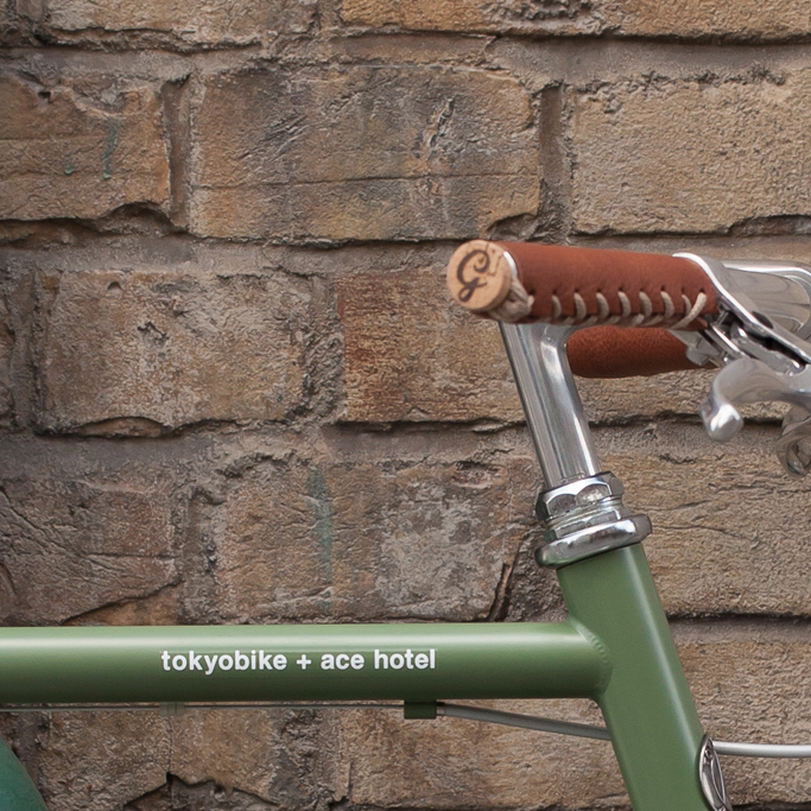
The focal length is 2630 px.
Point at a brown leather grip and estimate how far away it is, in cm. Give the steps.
Position in the image: (589, 299)
Edge pixels: (449, 267), (701, 325)
Apparent size = sqrt((701 - 449)^2 + (325 - 267)^2) = 259 px
Real size: about 9.1 cm
Depth = focal length * real size / apparent size = 2630 * 9.1 / 259 = 92.4 cm
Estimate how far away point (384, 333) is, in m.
1.31
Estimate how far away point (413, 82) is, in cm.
130.2
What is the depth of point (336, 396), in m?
1.31
